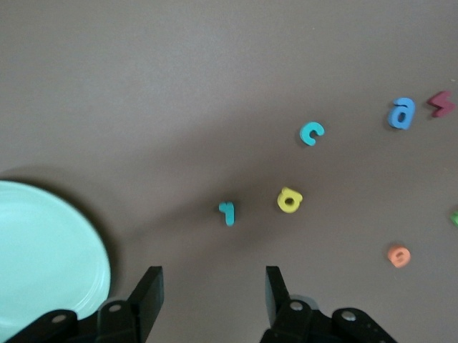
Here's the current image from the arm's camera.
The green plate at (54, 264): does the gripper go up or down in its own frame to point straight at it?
Down.

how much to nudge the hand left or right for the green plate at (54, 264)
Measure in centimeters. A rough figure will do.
Left: 18 centimeters.

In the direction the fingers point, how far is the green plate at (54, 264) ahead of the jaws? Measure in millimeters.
131 millimeters.

